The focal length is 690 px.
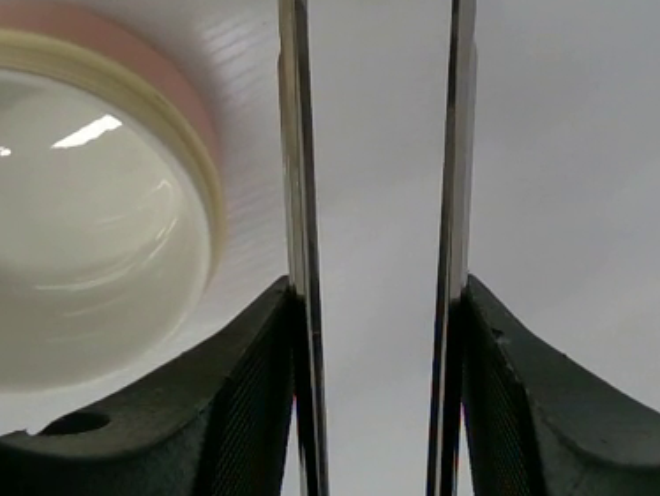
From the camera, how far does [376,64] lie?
23.9 centimetres

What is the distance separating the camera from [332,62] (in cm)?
23.7

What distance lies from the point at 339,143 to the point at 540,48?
8.2cm

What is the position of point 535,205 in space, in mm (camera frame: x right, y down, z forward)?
(86, -18, 284)

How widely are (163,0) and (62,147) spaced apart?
0.06m

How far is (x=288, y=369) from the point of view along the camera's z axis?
0.12 meters

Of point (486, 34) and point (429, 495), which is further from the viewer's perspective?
point (429, 495)

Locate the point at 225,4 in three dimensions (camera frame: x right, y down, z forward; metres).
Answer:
(-0.034, -0.078, 0.220)

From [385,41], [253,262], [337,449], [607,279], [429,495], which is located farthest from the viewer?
[429,495]

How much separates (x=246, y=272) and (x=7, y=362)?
0.09 meters

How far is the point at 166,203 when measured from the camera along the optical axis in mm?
247

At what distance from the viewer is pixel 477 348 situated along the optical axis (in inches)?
4.25

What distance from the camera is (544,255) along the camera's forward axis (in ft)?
0.98

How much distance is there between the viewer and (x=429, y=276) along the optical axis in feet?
0.97

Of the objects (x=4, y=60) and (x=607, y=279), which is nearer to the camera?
(x=4, y=60)

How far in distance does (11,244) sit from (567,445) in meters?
0.23

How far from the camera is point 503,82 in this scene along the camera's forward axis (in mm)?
249

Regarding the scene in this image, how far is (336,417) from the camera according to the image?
1.110ft

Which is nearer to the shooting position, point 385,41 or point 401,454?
point 385,41

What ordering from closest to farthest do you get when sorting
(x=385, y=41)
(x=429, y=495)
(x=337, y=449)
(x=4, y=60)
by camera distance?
(x=4, y=60) < (x=385, y=41) < (x=337, y=449) < (x=429, y=495)

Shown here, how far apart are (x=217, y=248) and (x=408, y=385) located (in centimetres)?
15.1

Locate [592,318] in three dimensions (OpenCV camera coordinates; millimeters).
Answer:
(126, 34, 327)

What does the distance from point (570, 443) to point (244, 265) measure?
0.22m
